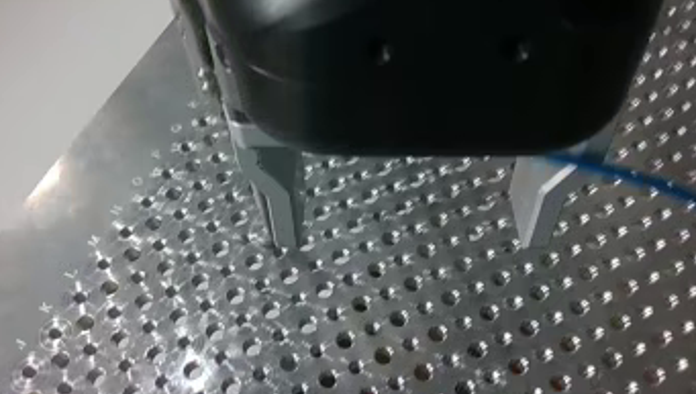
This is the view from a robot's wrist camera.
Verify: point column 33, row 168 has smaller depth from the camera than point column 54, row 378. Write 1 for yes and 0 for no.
0
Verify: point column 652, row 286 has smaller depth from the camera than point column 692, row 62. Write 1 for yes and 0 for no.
1
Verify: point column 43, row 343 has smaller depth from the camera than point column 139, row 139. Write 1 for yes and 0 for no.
1
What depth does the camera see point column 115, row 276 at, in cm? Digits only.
32.1
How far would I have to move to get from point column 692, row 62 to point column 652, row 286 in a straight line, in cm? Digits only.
16.8
